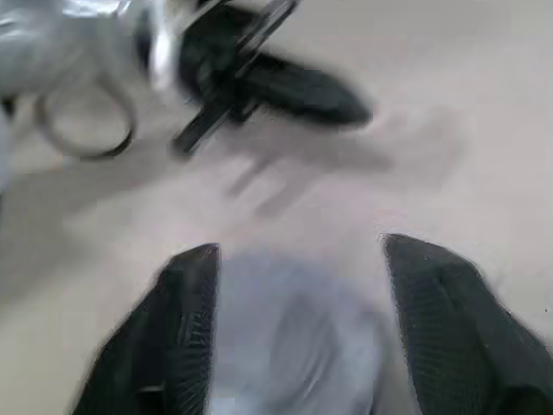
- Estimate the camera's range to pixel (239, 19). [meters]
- approximately 0.22 m
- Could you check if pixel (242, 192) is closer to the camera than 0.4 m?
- yes
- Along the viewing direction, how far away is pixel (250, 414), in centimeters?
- approximately 15 cm
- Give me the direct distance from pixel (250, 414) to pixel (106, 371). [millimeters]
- approximately 105 mm
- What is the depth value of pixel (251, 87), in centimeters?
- approximately 22 cm
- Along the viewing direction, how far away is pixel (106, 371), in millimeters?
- approximately 64 mm
